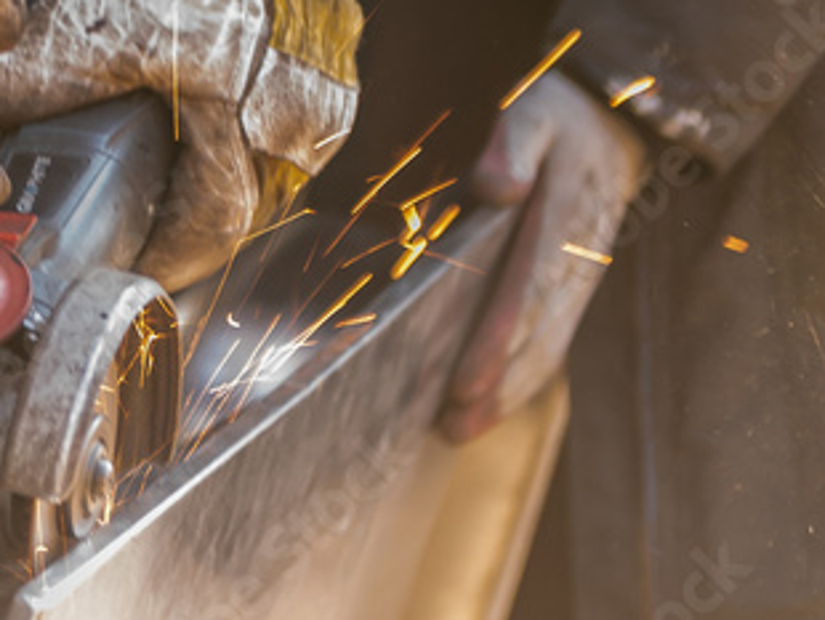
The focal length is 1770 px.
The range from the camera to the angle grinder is six hundred eighty-four millimetres.
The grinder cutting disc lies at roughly six hundred fifty-three millimetres from the camera.
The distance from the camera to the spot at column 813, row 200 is eight hundred seventy-nine millimetres.
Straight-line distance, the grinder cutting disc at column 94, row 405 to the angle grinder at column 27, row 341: forty-six millimetres.
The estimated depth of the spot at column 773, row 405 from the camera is eight hundred eighty-two millimetres.
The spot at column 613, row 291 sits nine hundred forty millimetres from the camera.
